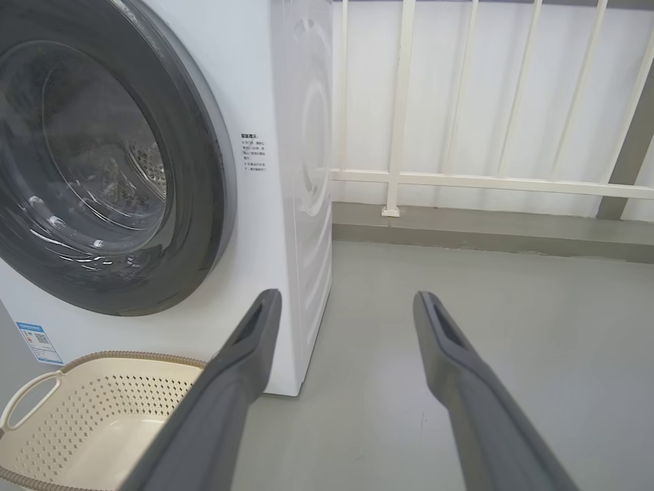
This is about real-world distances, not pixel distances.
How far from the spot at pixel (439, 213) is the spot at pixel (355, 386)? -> About 93.1 cm, straight-line.
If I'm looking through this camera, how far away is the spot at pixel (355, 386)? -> Roughly 67.9 cm from the viewpoint.
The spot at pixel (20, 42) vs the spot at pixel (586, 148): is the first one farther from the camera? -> No
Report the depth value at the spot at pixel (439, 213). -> The camera is 139.9 cm from the spot at pixel (439, 213).
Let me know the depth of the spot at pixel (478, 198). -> The spot at pixel (478, 198) sits about 138.7 cm away.
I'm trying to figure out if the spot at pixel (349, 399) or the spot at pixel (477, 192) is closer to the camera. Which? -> The spot at pixel (349, 399) is the nearer one.
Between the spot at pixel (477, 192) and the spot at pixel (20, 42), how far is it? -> I'd say 140.0 cm.
